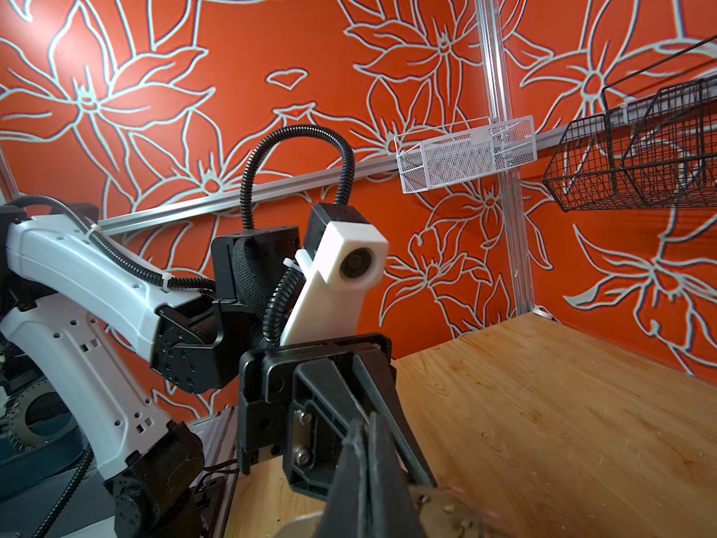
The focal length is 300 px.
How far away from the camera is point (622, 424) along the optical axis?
0.408 m

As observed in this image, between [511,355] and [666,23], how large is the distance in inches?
21.68

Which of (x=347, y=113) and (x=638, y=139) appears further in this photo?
(x=347, y=113)

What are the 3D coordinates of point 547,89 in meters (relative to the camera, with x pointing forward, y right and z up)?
(0.601, 0.393, 0.350)

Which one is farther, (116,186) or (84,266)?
(116,186)

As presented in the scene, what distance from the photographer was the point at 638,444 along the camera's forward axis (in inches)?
14.80

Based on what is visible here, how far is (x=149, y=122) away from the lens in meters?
0.604

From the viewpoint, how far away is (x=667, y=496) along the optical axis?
316 millimetres

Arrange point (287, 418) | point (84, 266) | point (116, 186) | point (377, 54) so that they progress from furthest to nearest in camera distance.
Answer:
point (377, 54) > point (116, 186) > point (84, 266) > point (287, 418)

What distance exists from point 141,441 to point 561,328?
2.538 feet

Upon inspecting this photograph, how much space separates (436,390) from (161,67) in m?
0.794

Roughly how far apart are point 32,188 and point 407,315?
2.636ft

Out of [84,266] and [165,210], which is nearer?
[84,266]

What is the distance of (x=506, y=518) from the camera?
338 millimetres

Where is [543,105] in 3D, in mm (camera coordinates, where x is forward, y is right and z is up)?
(615, 394, 326)

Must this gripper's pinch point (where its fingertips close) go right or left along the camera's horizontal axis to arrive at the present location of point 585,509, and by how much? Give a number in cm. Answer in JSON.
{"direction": "right", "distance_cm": 24.5}

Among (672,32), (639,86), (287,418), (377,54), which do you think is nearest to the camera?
(287,418)

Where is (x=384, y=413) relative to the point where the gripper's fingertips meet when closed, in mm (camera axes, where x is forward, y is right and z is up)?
(59, 11, -21)

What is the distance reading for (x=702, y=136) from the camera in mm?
372

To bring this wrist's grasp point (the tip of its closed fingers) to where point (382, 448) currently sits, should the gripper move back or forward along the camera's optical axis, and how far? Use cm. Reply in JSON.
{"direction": "back", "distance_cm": 1.7}

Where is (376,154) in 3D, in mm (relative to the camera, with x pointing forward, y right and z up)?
(698, 42, 251)

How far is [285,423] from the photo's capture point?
17.5 centimetres

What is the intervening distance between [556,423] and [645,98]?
463 mm

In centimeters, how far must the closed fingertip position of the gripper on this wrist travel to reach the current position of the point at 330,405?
6.0

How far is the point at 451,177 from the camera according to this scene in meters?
0.605

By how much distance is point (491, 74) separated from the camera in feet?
2.329

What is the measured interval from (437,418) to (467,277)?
0.388 m
